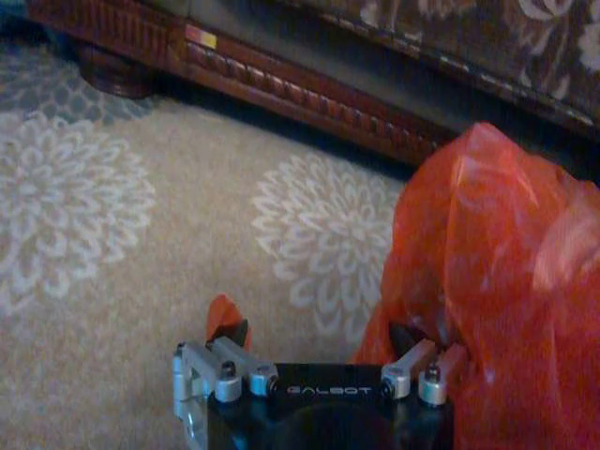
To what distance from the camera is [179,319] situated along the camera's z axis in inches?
15.95

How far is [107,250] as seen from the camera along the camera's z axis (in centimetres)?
42.7

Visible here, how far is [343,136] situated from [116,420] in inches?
22.21

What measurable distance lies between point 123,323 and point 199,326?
90 mm

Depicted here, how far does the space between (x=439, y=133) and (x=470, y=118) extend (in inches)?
2.79

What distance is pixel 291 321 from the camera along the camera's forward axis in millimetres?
461

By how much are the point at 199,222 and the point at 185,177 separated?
96 mm

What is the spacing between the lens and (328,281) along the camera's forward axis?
1.752ft

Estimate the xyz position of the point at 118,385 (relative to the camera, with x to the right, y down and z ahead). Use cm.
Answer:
(-20.7, 13.1, 33.7)

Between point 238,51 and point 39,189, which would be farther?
point 238,51

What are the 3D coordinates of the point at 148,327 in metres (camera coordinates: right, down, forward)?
(-0.198, 0.094, 0.385)

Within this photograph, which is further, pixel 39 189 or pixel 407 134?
pixel 407 134

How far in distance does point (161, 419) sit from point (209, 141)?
0.45 meters

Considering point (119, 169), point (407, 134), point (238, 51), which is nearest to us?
point (119, 169)

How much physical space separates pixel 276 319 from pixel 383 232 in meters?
0.33

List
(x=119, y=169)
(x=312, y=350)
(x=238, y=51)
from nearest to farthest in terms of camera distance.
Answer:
1. (x=312, y=350)
2. (x=119, y=169)
3. (x=238, y=51)

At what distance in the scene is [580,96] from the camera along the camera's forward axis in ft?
1.93

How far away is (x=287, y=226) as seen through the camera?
0.58 meters

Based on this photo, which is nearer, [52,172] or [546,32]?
[52,172]

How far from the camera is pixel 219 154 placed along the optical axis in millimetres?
646

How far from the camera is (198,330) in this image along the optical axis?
405mm

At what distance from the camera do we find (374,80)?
0.65m

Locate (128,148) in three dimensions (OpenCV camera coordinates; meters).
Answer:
(-0.326, -0.111, 0.563)
